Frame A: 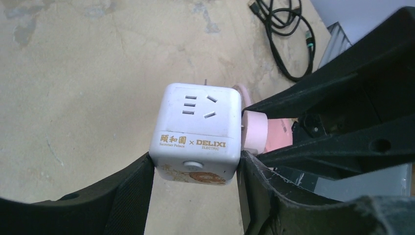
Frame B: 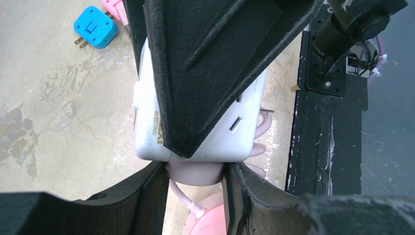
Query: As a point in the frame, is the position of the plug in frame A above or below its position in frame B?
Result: Below
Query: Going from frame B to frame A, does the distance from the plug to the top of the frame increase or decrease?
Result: Increase
